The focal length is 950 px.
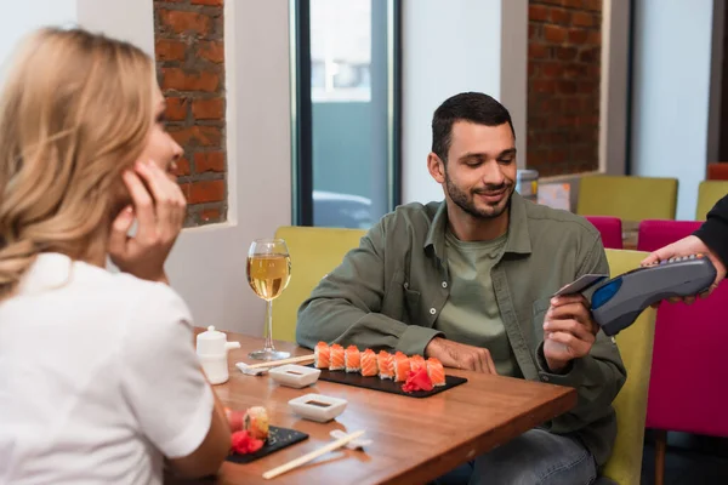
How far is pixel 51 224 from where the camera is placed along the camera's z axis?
43.8 inches

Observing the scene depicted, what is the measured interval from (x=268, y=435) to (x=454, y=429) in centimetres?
27

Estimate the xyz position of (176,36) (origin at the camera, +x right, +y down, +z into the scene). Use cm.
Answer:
(-52, -57, 263)

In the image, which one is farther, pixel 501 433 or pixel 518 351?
pixel 518 351

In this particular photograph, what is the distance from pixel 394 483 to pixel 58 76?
64cm

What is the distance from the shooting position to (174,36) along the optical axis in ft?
8.62

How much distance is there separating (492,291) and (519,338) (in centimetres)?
12

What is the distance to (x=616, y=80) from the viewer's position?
17.4 feet

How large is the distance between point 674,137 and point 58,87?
17.1ft

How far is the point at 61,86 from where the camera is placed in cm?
111

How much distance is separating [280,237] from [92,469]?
5.36ft

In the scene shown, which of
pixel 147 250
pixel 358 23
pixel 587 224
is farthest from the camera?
pixel 358 23

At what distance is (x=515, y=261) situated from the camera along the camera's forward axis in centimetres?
210

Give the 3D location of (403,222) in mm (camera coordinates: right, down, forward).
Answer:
(93, -47, 2250)

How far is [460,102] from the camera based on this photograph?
7.37ft

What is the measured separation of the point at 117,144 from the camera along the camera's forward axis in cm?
113

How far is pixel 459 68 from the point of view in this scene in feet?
13.3

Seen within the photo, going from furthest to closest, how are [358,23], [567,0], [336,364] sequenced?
[567,0]
[358,23]
[336,364]

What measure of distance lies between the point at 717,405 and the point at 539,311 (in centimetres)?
78

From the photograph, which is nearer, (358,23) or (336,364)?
(336,364)

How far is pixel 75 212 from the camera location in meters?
1.12

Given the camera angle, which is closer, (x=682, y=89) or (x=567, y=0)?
(x=567, y=0)

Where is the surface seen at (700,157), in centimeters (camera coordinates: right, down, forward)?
(205, -52, 578)
